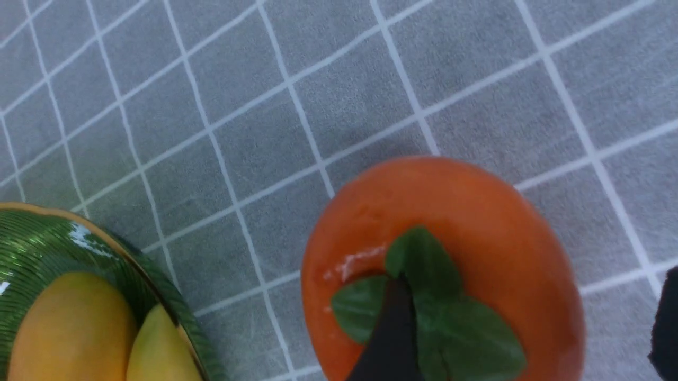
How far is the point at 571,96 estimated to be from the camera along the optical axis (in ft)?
0.56

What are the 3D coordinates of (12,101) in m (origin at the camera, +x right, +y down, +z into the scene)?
(-0.219, -0.064, 0.314)

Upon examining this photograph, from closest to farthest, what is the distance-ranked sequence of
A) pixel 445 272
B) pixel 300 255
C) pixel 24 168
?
pixel 445 272, pixel 300 255, pixel 24 168

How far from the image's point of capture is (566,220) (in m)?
0.17

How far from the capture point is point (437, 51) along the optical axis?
19.2 cm

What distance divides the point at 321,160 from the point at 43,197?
7.83 inches

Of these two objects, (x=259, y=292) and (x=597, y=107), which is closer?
(x=597, y=107)

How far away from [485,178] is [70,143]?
25.6cm

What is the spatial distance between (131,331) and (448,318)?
15.8 centimetres

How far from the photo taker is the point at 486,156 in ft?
0.60

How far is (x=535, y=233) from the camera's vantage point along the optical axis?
133 mm

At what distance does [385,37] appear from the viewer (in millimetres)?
202

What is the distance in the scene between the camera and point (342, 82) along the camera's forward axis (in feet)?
0.69

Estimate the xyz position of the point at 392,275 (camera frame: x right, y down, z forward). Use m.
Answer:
(0.012, 0.022, 0.135)

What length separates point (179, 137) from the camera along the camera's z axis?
251 millimetres

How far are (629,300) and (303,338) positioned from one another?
0.13 metres

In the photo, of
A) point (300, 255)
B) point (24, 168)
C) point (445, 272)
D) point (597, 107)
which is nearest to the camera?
point (445, 272)

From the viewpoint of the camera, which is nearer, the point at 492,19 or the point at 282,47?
the point at 492,19

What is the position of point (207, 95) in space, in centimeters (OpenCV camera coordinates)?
(-7.2, -5.3, 24.4)

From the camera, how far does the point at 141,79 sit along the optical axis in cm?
26.3

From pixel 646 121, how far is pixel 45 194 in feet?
1.05
